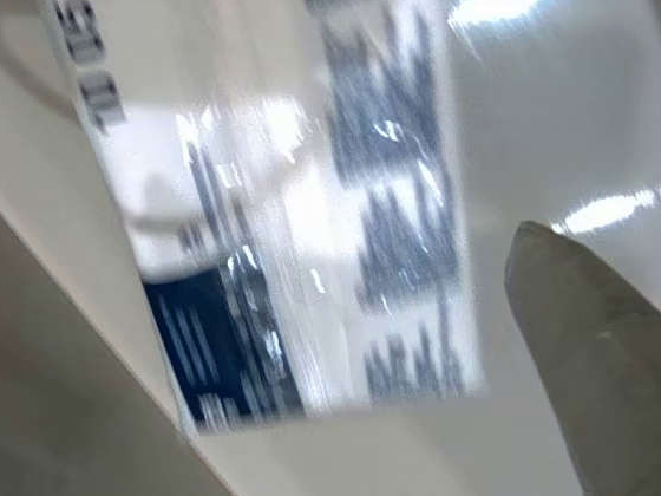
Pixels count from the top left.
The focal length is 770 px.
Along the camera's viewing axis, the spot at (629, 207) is 29.5 cm out.
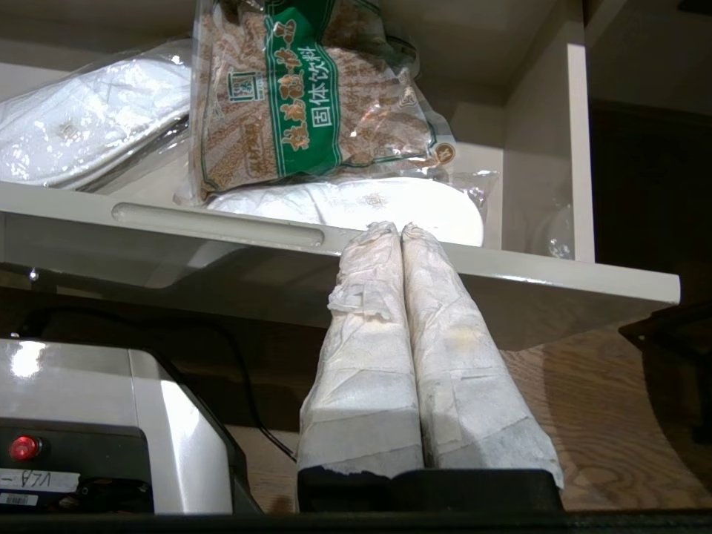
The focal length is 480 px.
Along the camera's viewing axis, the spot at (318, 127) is 46.7 cm out.
